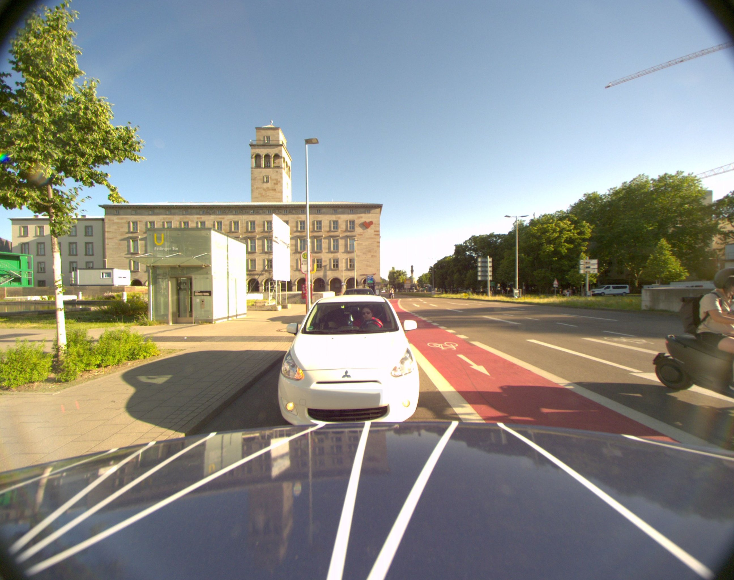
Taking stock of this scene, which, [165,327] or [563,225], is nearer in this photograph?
[165,327]

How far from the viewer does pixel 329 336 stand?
4711mm

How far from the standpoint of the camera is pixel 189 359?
6.14 meters

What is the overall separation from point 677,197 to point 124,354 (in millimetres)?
84960

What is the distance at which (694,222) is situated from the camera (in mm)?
50607

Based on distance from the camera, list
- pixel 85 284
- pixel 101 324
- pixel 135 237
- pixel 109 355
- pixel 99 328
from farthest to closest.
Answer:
pixel 135 237 → pixel 85 284 → pixel 101 324 → pixel 99 328 → pixel 109 355

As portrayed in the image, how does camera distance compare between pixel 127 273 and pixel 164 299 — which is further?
pixel 127 273

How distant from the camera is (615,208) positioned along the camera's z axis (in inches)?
2268

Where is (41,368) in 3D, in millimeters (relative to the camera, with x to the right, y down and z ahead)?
(-5534, 1271, 4363)

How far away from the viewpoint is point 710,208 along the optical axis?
5151 centimetres

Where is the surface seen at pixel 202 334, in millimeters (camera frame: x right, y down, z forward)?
(-6045, 1513, 9356)

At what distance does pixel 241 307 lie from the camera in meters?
14.0

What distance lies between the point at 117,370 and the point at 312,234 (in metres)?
53.0

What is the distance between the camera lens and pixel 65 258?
58.3m

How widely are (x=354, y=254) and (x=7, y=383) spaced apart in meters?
53.1

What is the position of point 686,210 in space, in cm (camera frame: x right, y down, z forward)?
(6270, -1616, 5091)

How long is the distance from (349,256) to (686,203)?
69.1 metres

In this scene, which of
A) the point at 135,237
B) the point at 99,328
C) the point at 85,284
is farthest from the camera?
the point at 135,237

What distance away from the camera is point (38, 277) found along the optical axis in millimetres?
58147

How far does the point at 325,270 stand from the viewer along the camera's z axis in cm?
5595

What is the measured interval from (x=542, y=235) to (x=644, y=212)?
2171 cm

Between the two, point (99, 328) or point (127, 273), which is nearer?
point (99, 328)

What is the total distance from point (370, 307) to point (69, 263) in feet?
285
